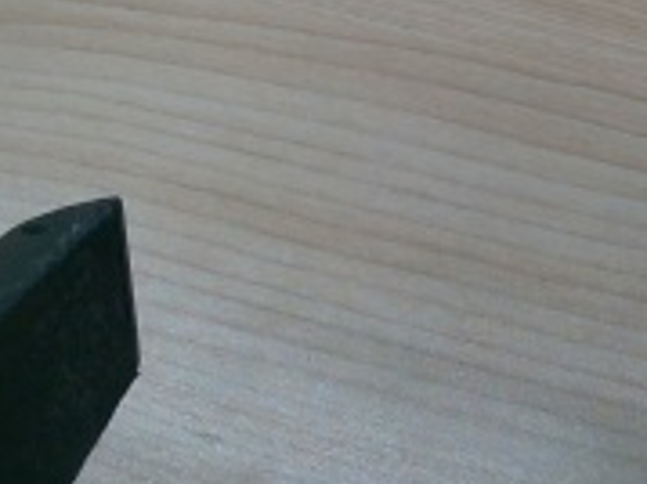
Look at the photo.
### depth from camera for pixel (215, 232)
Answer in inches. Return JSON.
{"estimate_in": 6.1}

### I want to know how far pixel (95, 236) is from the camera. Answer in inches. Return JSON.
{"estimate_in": 3.5}

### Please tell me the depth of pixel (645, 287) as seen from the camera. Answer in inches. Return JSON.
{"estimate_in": 5.5}

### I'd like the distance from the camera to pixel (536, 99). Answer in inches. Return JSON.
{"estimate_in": 6.4}

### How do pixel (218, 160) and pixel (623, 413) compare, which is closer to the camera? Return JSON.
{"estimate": "pixel (623, 413)"}

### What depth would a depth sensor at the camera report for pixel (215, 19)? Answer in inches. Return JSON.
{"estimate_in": 7.3}

